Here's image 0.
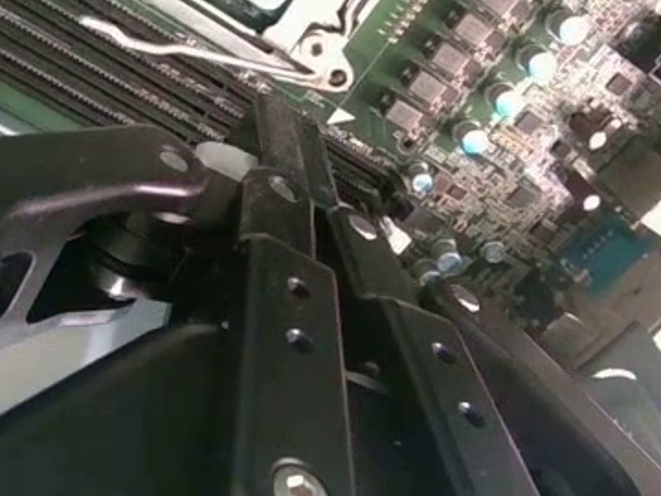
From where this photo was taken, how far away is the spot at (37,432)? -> 6 cm
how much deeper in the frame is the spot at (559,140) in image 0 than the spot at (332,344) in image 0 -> 15 cm
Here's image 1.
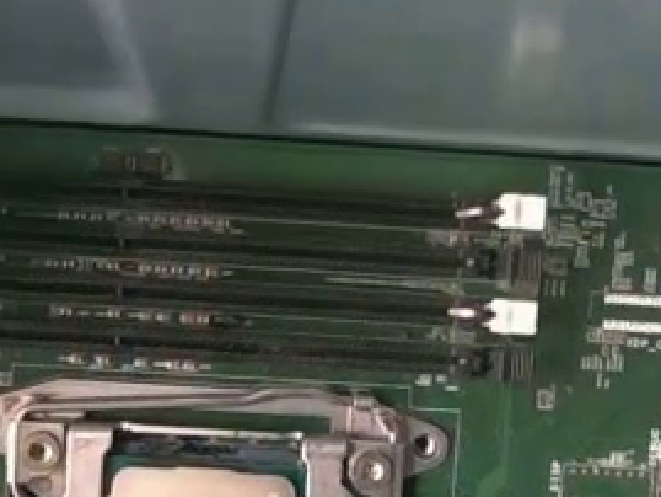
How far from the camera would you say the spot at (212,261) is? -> 21 cm
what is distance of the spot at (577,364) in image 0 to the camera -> 25 cm
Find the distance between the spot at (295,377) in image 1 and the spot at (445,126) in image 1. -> 6 cm
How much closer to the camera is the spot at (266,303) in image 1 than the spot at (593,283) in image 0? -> 6 cm
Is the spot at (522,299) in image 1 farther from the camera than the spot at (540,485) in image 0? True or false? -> True
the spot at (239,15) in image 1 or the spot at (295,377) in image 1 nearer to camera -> The spot at (239,15) in image 1
